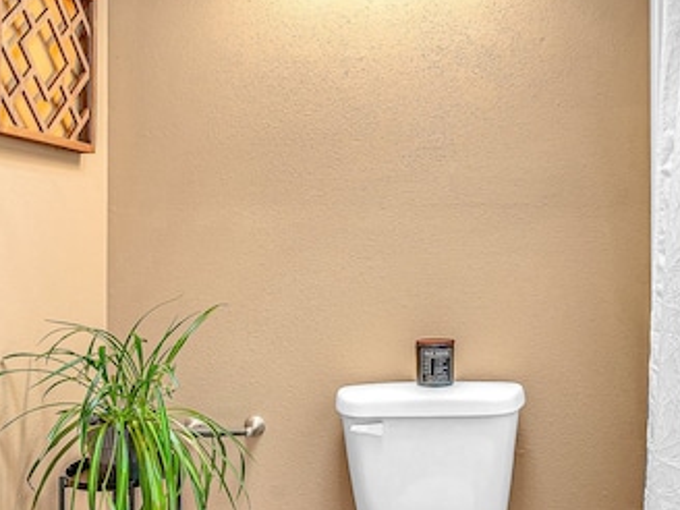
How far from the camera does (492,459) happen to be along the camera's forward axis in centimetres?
223

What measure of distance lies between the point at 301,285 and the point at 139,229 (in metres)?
0.46

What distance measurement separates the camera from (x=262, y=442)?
8.07 ft

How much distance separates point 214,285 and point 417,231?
56 cm

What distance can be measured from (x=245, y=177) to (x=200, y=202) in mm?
141

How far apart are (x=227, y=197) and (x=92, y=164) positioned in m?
0.36

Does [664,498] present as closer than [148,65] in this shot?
Yes

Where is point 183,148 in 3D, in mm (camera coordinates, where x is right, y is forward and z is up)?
(-422, 2467, 287)

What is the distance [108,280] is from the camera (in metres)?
2.48

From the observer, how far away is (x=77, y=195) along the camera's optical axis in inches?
90.0

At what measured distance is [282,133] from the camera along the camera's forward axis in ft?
8.07

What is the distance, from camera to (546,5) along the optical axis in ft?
8.01

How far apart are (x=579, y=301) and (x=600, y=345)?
0.42 feet

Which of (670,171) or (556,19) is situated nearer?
(670,171)

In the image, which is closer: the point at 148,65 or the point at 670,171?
the point at 670,171

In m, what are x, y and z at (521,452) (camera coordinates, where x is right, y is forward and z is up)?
(0.48, 2.44, -0.53)

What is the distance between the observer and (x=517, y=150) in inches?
96.2

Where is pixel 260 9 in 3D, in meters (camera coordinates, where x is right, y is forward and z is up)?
(-0.21, 2.46, 0.65)

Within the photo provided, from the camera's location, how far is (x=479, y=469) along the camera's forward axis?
2.22 meters

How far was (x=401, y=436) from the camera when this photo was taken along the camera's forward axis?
2.21m

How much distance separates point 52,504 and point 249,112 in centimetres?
111
